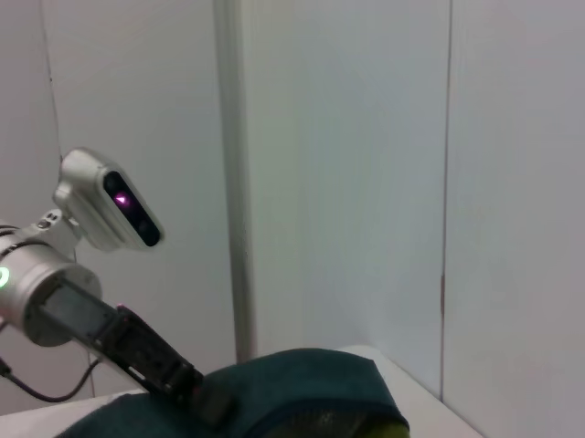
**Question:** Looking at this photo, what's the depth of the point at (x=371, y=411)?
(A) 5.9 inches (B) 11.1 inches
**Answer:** B

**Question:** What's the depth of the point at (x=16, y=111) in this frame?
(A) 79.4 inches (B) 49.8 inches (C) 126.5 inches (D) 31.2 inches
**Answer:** B

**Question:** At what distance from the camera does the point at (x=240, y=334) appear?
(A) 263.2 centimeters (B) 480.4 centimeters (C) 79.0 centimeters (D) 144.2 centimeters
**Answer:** D

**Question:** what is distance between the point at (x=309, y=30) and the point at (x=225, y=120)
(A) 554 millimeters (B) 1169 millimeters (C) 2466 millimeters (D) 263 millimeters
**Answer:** A

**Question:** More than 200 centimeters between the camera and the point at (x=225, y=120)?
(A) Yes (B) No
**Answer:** B

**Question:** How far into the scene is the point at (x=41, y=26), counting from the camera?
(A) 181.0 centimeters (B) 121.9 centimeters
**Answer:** B

